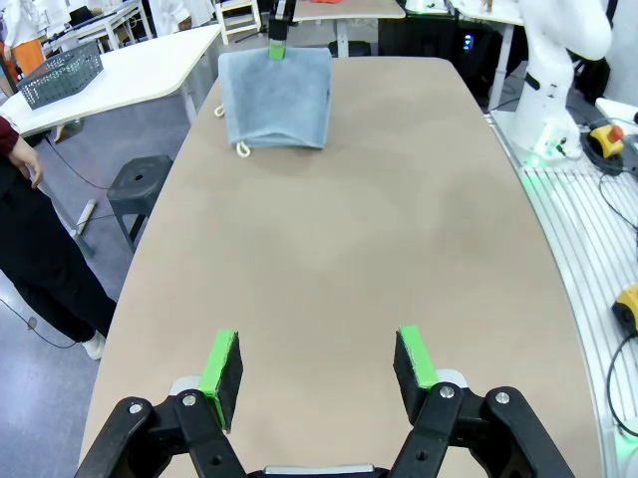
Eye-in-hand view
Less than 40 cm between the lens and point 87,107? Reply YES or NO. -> NO
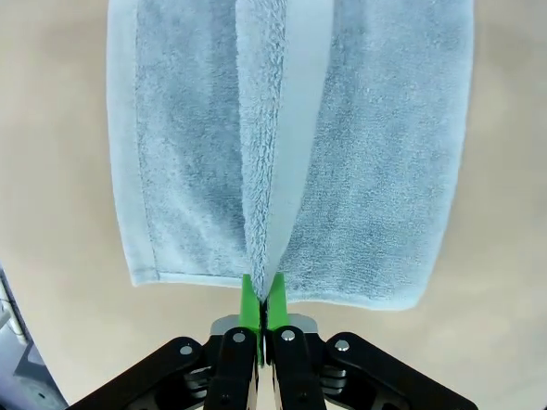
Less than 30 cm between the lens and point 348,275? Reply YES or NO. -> YES
